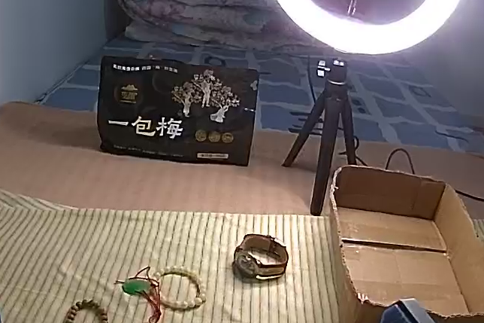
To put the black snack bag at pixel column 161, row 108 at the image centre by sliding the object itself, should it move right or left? Right.
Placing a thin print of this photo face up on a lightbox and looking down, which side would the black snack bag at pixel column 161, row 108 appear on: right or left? Left.
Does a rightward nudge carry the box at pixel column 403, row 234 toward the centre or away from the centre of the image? Away from the centre.
